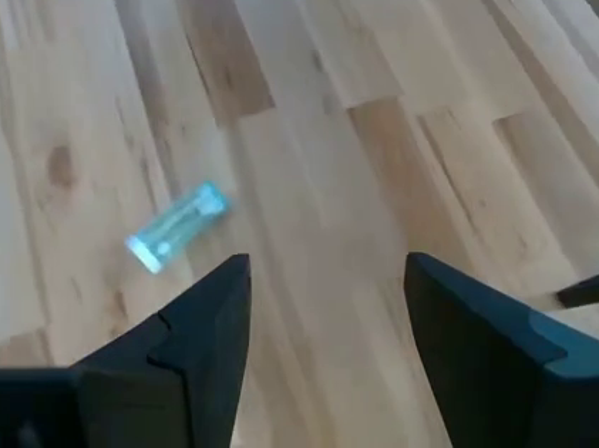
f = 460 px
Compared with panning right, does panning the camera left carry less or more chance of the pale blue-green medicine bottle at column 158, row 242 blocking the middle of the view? more
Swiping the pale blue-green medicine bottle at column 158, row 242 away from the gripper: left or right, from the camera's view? left
